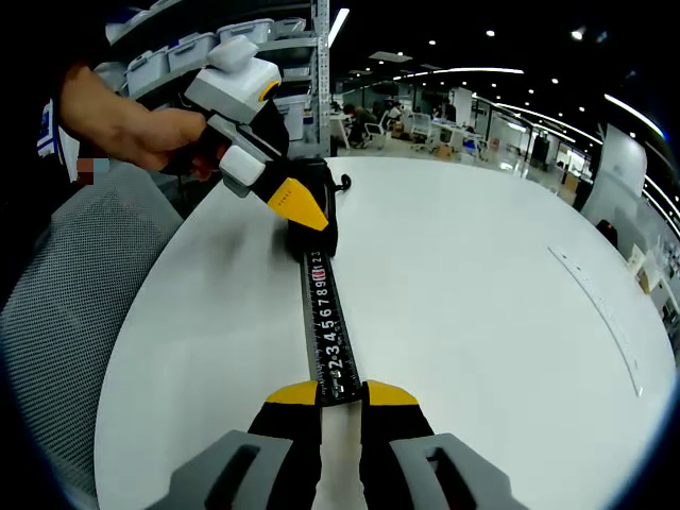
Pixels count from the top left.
lens-to-point (458,153) distance - 3.66 meters.
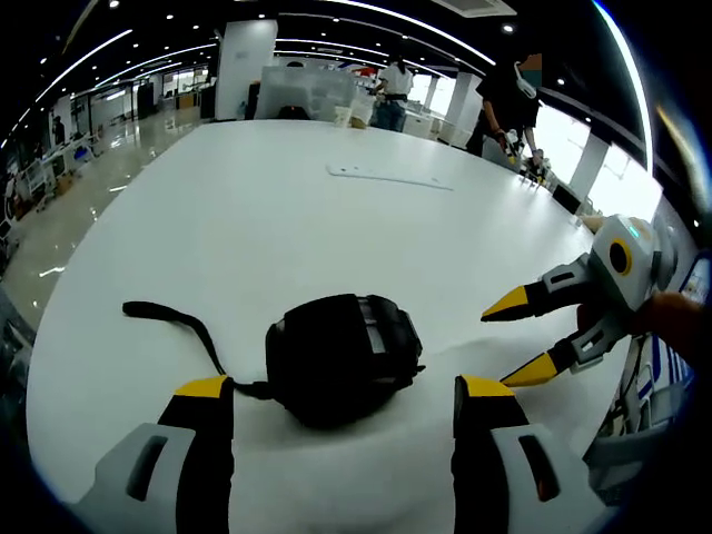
lens-to-point (157,224) distance - 0.25 meters.
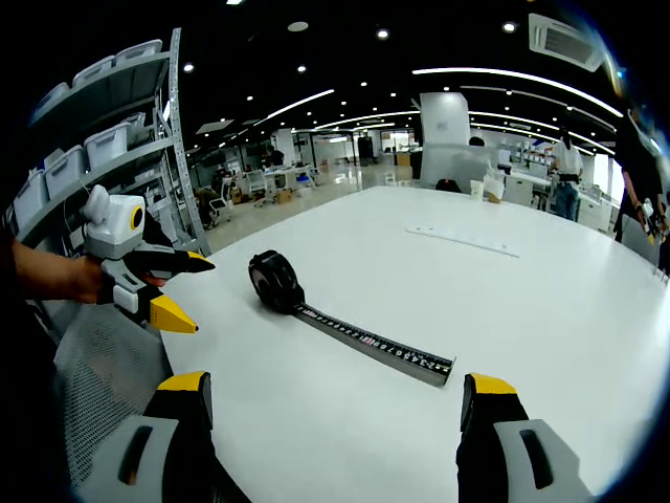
lens-to-point (215,243) distance - 2.76 meters.
